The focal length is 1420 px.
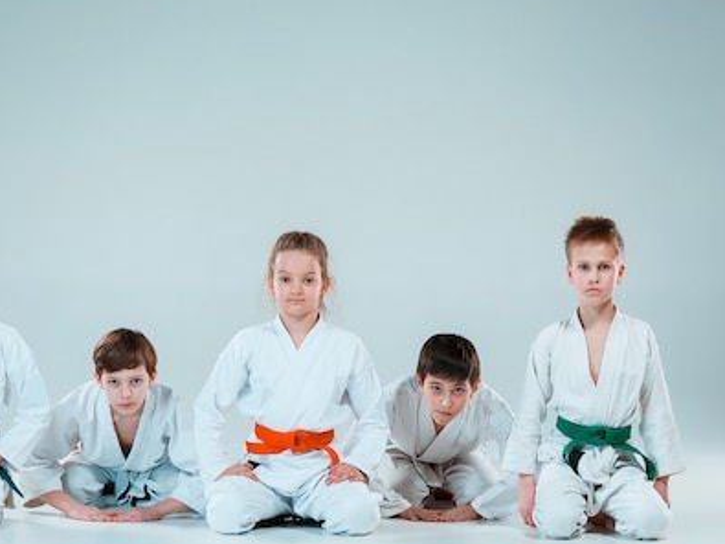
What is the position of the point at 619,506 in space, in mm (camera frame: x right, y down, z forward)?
(832, 759, 4654)

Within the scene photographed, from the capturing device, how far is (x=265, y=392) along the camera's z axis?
15.8 feet

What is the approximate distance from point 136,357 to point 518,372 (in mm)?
3017

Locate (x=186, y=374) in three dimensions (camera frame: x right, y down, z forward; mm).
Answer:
(-924, 535, 7439)

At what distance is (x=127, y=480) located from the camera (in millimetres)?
5202

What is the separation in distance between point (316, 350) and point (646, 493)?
3.85 ft

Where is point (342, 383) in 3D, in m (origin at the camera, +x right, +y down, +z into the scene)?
(-0.07, 0.38, 4.83)

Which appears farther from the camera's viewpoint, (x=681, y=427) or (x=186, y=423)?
(x=681, y=427)

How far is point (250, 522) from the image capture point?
468cm

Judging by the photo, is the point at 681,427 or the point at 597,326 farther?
the point at 681,427

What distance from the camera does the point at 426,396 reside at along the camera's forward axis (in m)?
5.31

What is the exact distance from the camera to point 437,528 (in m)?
4.92

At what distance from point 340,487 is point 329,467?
14 cm

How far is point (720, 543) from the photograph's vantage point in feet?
14.8

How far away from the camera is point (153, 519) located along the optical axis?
4949 mm

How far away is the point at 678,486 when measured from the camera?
605 cm

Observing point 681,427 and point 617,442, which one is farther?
point 681,427

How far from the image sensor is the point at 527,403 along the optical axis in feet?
15.8

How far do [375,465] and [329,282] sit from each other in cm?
65

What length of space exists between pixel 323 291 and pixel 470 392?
768 mm

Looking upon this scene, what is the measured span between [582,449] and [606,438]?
9 centimetres
